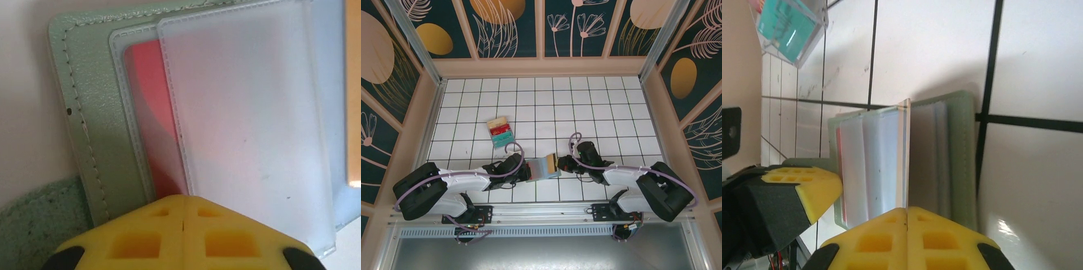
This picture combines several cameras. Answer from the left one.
For the red card at (x=151, y=133), the width is one centimetre.
The longest measurement of the red card at (x=151, y=133) is around four centimetres.
